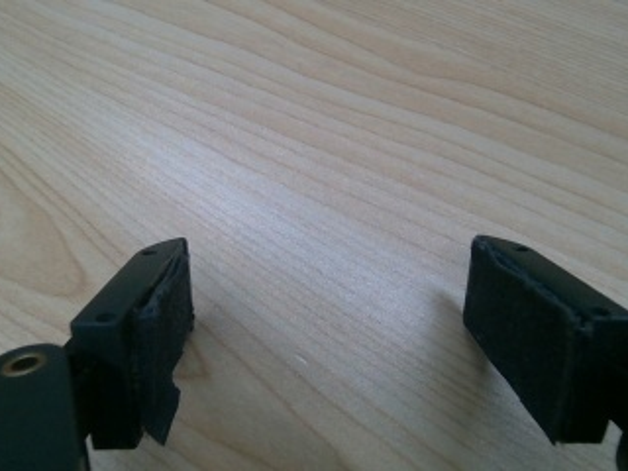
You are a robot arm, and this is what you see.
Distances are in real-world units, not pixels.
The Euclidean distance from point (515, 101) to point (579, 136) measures 2 cm.
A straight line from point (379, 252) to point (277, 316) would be 3 cm long.
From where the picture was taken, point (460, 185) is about 13 cm away.
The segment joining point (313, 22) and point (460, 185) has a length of 9 cm.
